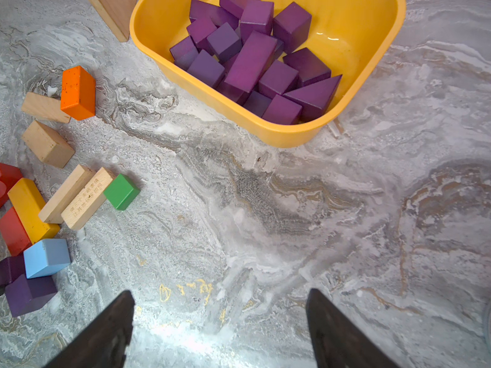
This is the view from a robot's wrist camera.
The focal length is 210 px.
Would the hand remain short of the light-blue block @ [47, 259] following a 2in forward move along its axis? Format: JSON -> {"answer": true}
need the TCP aimed at the orange block @ [78, 89], camera frame up or down? Format: JSON -> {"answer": "up"}
fingertips—the yellow bar distance (inches)? Format: JSON -> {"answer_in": 12.1}
